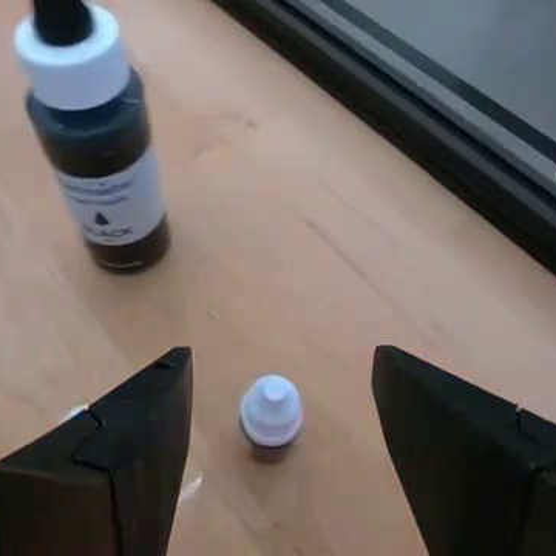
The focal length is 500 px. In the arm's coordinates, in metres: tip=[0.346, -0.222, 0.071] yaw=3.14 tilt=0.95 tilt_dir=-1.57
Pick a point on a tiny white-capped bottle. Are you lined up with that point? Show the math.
Tiny white-capped bottle: at (271, 413)
Going straight down, the gripper lands at: (271, 441)
Error right in the picture ≈ -0.001 m
Error up in the picture ≈ 0.006 m
Picture right, in the arm's axes = (cos(yaw), sin(yaw)) = (cos(3.14), sin(3.14)) = (-1.000, 0.002)
Picture up, in the arm's axes = (-sin(yaw), cos(yaw)) = (-0.002, -1.000)
Move = error right * picture right + error up * picture up = -0.001 * (-1.000, 0.002) + 0.006 * (-0.002, -1.000) = (0.001, -0.006) m
Goal = tip + move = (0.346, -0.222) + (0.001, -0.006) = (0.347, -0.228) m
Length of the move = sqrt(0.001^2 + (-0.006)^2) = 0.006 m
Lined up (within 0.02 m)? 0.006 < 0.02, so yes
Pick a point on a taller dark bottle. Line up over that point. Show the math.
Taller dark bottle: at (99, 152)
Going straight down, the gripper lands at: (271, 441)
Error right in the picture ≈ -0.050 m
Error up in the picture ≈ 0.064 m
Picture right, in the arm's axes = (cos(yaw), sin(yaw)) = (cos(3.14), sin(3.14)) = (-1.000, 0.002)
Picture up, in the arm's axes = (-sin(yaw), cos(yaw)) = (-0.002, -1.000)
Move = error right * picture right + error up * picture up = -0.050 * (-1.000, 0.002) + 0.064 * (-0.002, -1.000) = (0.050, -0.064) m
Goal = tip + move = (0.346, -0.222) + (0.050, -0.064) = (0.396, -0.286) m
Length of the move = sqrt(0.050^2 + (-0.064)^2) = 0.081 m
Already lined up (within 0.02 m)? 0.081 >= 0.02, so no
